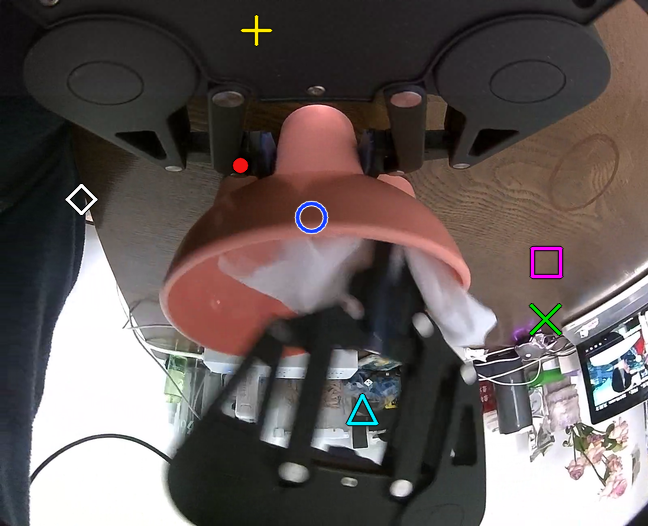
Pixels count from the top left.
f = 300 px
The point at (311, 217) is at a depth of 7.7 centimeters.
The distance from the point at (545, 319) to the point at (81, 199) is 58.7 centimeters.
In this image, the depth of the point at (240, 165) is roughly 9.6 centimeters.
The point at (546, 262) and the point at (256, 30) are 31.8 centimeters apart.
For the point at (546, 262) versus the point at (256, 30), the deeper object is the point at (546, 262).
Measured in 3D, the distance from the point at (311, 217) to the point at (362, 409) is 54.3 centimeters.
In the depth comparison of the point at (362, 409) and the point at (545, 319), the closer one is the point at (545, 319).
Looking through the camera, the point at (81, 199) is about 16.5 centimeters away.
